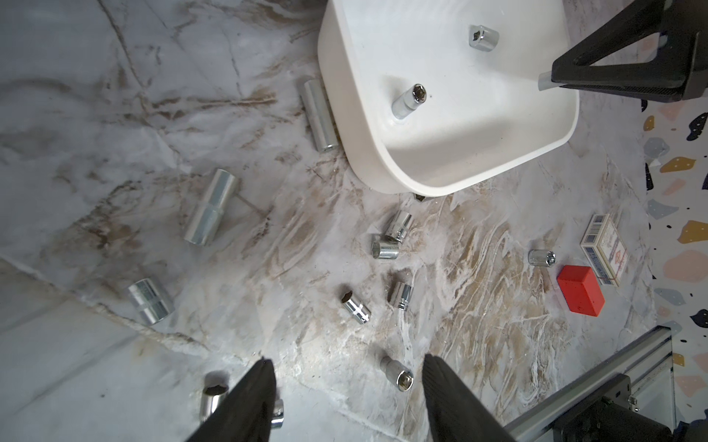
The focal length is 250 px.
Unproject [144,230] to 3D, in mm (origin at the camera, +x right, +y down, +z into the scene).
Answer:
(-127, 0, 153)

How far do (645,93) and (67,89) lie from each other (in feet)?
1.273

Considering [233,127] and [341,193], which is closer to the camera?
[233,127]

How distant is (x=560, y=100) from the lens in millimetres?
248

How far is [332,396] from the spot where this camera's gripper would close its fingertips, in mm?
131

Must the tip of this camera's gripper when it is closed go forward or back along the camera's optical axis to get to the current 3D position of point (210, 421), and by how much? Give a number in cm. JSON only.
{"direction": "back", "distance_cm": 2.9}

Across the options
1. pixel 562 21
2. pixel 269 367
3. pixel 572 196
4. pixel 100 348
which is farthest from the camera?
pixel 572 196

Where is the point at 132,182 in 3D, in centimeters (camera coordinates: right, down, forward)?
(-13.2, -2.7, 15.1)

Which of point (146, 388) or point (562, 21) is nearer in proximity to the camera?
point (146, 388)

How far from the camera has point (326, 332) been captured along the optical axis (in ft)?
0.657

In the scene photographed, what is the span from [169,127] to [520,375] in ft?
1.373

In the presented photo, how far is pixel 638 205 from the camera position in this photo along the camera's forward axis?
44.5 cm

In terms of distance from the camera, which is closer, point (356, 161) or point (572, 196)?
point (356, 161)

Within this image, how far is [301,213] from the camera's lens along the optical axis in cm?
19.4

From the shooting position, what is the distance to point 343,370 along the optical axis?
205 mm

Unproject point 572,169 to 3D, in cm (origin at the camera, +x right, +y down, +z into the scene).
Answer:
(32.0, -8.2, 35.8)

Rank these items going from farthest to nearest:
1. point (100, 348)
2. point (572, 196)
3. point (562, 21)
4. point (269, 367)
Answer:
point (572, 196)
point (562, 21)
point (100, 348)
point (269, 367)

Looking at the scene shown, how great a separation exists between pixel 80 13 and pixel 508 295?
41.9cm

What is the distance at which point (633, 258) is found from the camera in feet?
1.422

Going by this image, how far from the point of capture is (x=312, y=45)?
0.655ft

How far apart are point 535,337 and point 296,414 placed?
30.2 cm

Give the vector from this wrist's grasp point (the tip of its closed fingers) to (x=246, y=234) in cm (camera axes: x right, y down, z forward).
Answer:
(-7.4, -4.7, 8.2)

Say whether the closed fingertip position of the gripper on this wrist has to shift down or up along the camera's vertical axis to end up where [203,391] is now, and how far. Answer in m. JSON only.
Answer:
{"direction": "down", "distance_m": 0.046}

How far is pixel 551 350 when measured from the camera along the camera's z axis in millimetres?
328

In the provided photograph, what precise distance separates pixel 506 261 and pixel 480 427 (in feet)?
0.915

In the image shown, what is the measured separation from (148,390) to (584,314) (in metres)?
0.475

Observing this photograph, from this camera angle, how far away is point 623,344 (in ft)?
1.358
